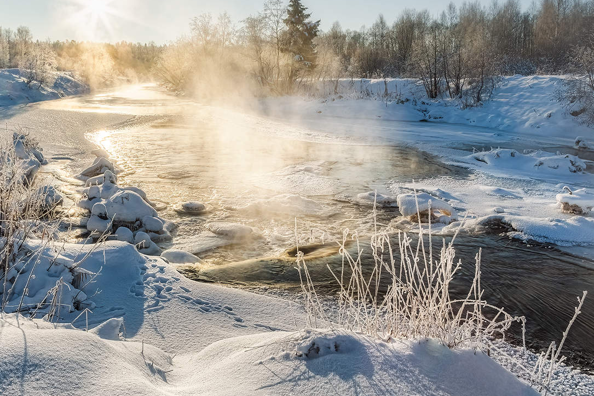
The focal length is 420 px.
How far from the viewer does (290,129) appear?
1852 centimetres

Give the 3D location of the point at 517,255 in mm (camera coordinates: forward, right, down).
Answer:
(5971, 2949, 763)

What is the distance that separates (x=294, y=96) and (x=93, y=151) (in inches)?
783

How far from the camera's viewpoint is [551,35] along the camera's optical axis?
46238 millimetres

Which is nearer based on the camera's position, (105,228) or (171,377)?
(171,377)

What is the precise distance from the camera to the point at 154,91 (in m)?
43.1

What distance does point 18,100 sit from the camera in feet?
86.2

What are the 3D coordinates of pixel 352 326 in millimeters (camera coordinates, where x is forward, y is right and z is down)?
(2800, 350, 822)

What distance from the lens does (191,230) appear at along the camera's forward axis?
6.57 meters

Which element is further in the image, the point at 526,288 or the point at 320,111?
the point at 320,111

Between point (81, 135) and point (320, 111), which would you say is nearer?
point (81, 135)

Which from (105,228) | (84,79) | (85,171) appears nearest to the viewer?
(105,228)

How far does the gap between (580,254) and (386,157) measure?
23.6 feet

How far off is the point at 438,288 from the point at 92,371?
2030 mm

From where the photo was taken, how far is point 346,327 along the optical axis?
2818mm

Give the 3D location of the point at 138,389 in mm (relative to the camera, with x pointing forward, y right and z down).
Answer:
(1861, -701, 845)

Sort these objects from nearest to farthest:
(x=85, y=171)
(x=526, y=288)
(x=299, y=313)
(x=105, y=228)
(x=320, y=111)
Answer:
(x=299, y=313) < (x=526, y=288) < (x=105, y=228) < (x=85, y=171) < (x=320, y=111)

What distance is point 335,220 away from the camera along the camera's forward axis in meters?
7.18

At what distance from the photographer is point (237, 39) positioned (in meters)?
39.6

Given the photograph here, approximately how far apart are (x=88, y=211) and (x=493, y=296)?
619 centimetres

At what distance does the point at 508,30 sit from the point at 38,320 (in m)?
57.1

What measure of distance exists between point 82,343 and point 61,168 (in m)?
9.49

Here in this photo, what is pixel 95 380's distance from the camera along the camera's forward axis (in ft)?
5.94
